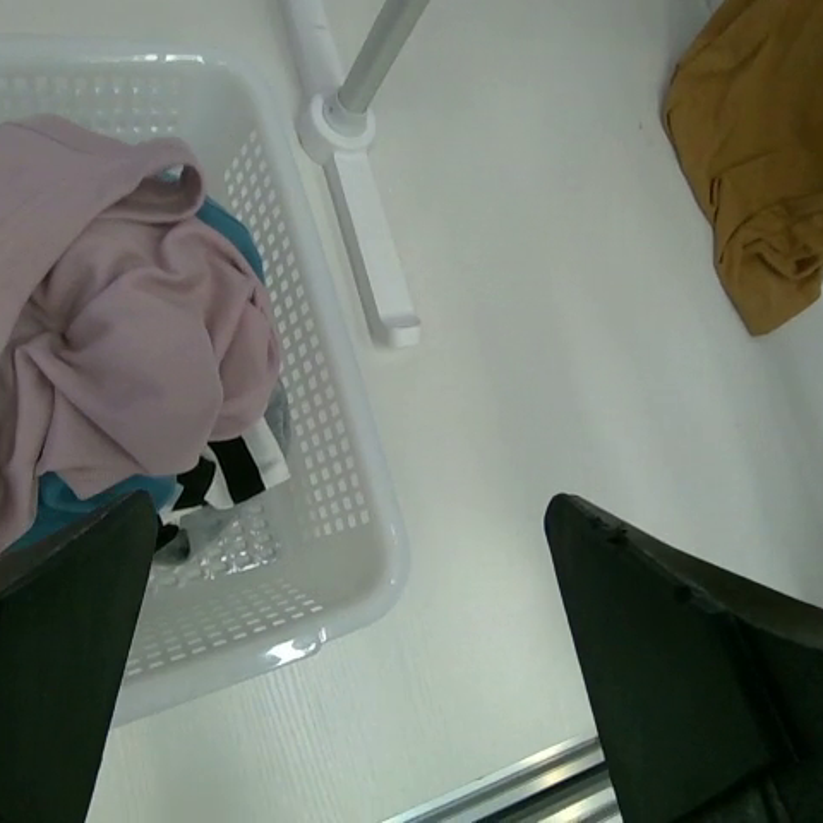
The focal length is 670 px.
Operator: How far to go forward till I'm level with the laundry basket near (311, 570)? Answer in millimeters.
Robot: 107 mm
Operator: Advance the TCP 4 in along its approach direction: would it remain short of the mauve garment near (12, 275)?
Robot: yes
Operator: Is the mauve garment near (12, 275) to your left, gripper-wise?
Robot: yes
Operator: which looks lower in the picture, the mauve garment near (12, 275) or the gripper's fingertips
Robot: the gripper's fingertips
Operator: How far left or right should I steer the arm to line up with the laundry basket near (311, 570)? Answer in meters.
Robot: 0.030 m left
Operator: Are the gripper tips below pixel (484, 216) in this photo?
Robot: yes
